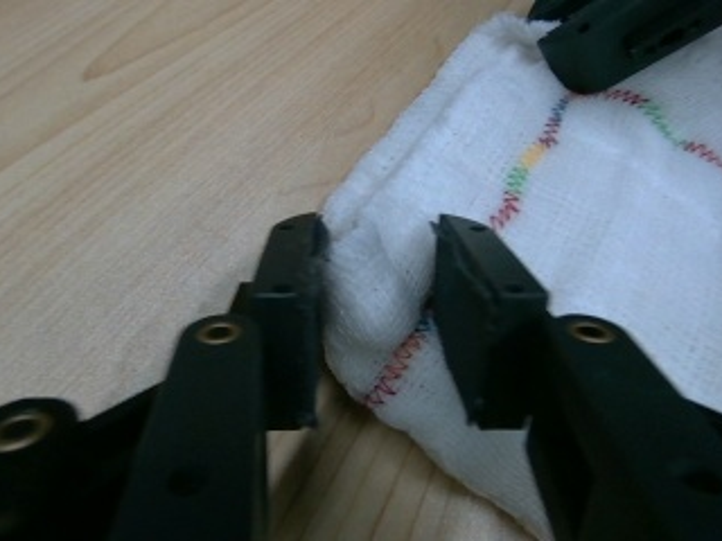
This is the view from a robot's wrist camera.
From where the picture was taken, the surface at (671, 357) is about four inches away.
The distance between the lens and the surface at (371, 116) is five inches.
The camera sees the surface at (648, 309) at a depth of four inches.
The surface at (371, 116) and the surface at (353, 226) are two inches apart.
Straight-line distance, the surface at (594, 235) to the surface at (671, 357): one inch.
